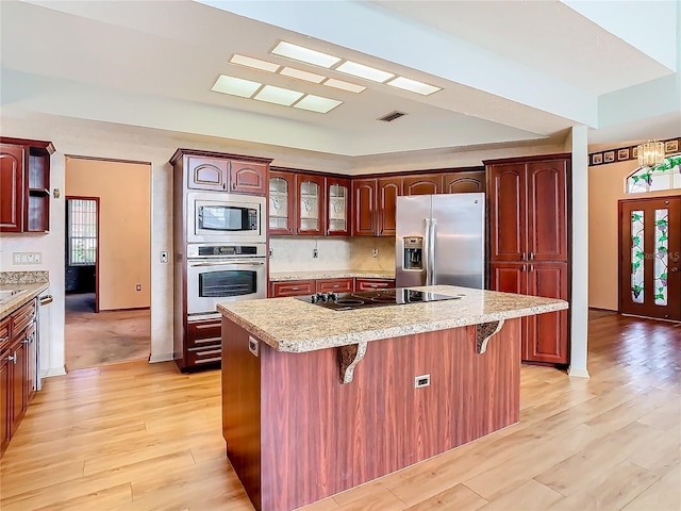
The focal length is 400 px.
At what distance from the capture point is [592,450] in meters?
2.42

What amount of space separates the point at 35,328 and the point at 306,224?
2.90m

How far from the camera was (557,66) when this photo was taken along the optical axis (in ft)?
10.4

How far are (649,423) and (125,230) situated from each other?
8.03 meters

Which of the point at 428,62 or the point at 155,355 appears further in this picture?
the point at 155,355

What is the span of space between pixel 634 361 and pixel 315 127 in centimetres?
442

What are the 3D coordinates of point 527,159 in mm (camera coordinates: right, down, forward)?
(1902, -981, 4070)

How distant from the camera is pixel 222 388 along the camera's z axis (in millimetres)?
2434

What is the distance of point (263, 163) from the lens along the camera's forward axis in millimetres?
4227

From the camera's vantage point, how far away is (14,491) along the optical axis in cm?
201

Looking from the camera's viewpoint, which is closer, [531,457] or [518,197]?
[531,457]

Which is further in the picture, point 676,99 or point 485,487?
point 676,99

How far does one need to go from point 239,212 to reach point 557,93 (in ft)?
10.2

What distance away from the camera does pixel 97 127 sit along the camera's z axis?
12.6 feet

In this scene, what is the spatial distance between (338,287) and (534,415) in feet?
8.47

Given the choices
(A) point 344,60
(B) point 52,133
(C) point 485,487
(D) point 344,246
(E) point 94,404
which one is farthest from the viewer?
(D) point 344,246

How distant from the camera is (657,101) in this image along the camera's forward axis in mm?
3436

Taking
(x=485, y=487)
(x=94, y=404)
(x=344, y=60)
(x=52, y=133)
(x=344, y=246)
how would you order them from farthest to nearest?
(x=344, y=246)
(x=52, y=133)
(x=94, y=404)
(x=344, y=60)
(x=485, y=487)

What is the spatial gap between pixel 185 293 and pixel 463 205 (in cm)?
298

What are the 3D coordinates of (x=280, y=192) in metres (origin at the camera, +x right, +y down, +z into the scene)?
(-0.73, -0.77, 4.84)

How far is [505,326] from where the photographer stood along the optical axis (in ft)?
8.71

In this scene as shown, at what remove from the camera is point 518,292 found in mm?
4160

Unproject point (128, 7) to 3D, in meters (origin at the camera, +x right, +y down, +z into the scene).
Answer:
(-1.00, -1.17, 1.88)
